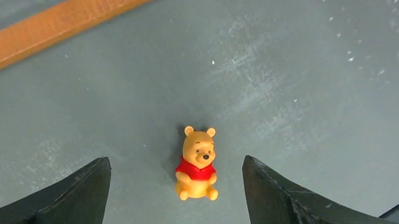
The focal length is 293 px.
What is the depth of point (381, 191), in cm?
25.0
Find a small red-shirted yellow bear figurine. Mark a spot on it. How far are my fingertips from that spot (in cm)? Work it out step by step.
Where the fingertips would meet: at (175, 165), depth ~ 14.9 cm
Small red-shirted yellow bear figurine: at (197, 164), depth ~ 20.9 cm
Forward = object depth - fingertip depth = 20.9 - 14.9 = 6.0 cm
Right of the fingertips ~ 1.6 cm
Down from the fingertips ~ 0.7 cm
Distance = sqrt(forward**2 + right**2 + down**2) = sqrt(6.0**2 + 1.6**2 + 0.7**2) = 6.2 cm
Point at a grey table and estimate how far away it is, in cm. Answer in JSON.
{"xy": [319, 60], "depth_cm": 22.8}
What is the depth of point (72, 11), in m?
0.186
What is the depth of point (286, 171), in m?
0.240
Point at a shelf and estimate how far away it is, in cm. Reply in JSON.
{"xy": [80, 11], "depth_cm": 18.6}
